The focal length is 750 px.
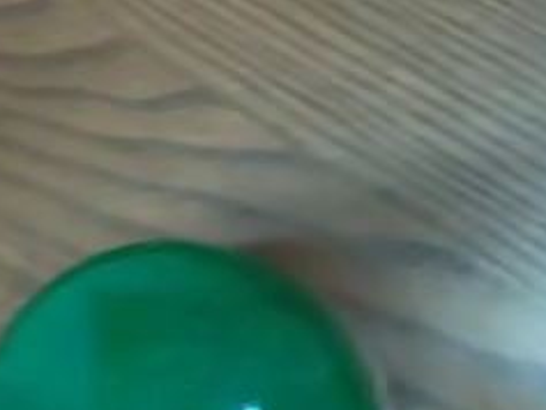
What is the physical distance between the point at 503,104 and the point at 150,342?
0.404ft

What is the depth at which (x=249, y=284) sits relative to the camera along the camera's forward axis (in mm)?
114

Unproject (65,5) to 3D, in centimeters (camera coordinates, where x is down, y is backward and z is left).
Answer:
(-6.1, -22.4, 6.3)

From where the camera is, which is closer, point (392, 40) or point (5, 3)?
point (392, 40)

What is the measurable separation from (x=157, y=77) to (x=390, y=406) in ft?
0.36

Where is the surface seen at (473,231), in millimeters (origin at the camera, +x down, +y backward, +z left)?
(7, -192, -51)

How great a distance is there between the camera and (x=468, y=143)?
196mm

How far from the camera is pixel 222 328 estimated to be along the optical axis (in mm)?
113

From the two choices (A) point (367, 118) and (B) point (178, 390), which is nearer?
(B) point (178, 390)

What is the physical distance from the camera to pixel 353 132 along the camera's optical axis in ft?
0.66

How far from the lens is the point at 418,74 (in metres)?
0.20

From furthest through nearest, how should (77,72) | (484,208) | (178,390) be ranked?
(77,72) > (484,208) > (178,390)

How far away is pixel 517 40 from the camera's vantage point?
0.20 meters

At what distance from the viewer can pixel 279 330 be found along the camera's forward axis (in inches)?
4.37

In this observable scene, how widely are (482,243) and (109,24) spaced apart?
12.4cm

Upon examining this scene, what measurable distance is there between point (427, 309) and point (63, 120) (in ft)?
0.38

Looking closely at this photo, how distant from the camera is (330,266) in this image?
0.20 meters

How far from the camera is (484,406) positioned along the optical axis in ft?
0.60

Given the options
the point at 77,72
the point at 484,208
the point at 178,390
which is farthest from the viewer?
the point at 77,72

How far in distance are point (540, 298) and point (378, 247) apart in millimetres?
41

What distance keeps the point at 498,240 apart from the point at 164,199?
8.9 cm

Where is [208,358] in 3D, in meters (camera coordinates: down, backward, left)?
(0.023, -0.113, 0.010)
